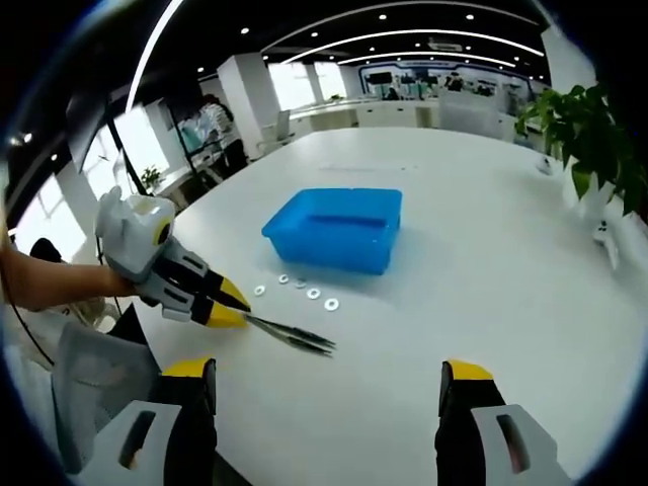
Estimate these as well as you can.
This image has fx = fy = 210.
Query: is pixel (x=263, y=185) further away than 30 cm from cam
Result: yes
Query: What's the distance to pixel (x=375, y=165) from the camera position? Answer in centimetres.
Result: 49.7 cm or so.
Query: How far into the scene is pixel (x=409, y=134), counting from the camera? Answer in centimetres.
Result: The camera is 70.1 cm from pixel (x=409, y=134).
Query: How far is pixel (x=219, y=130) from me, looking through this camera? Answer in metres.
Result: Somewhere near 1.571 m.
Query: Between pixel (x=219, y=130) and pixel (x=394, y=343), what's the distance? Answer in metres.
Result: It's about 2.181 m.
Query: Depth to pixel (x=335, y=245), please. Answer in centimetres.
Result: Approximately 24.0 cm.
